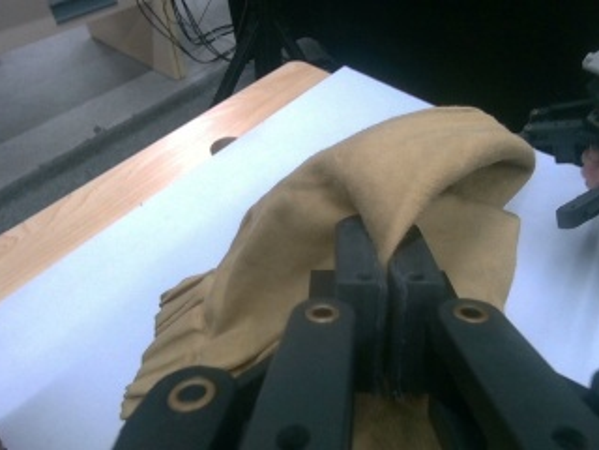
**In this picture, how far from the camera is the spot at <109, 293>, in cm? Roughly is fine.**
Estimated at 39 centimeters.

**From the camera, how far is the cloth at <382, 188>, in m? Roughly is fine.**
Roughly 0.10 meters.

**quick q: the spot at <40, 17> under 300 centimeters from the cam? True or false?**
true

